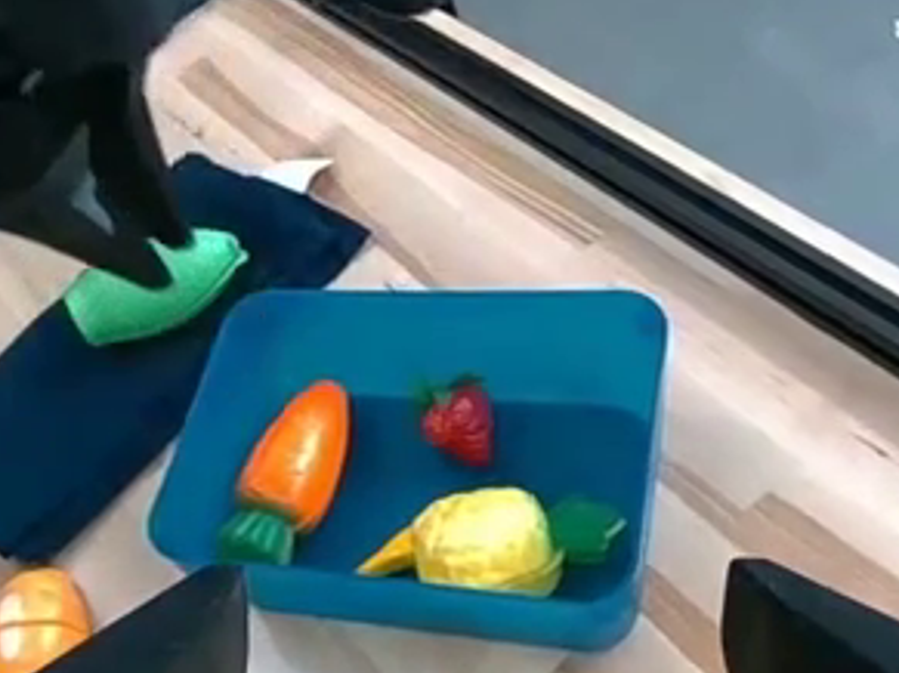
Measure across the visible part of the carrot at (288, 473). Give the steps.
Actual size ≈ 3.7 cm
Edges: (253, 456), (333, 496)
Apparent size = √((333 - 253)² + (496 - 456)²) = 89 px
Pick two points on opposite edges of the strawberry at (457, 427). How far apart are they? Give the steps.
Actual size ≈ 3.2 cm
Edges: (457, 381), (457, 458)
Apparent size = 458 - 381 = 77 px
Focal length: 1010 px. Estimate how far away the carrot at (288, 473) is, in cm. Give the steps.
Depth = focal length · actual size / apparent size = 1010 · 3.7 / 89 = 42.0 cm
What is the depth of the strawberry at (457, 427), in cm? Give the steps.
Depth = focal length · actual size / apparent size = 1010 · 3.2 / 77 = 42.0 cm
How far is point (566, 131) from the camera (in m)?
0.51
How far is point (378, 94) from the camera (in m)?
0.58
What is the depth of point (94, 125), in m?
0.27
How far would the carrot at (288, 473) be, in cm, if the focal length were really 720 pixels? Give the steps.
Depth = focal length · actual size / apparent size = 720 · 3.7 / 89 = 29.9 cm
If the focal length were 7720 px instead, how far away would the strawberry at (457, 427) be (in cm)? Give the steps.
Depth = focal length · actual size / apparent size = 7720 · 3.2 / 77 = 320.8 cm
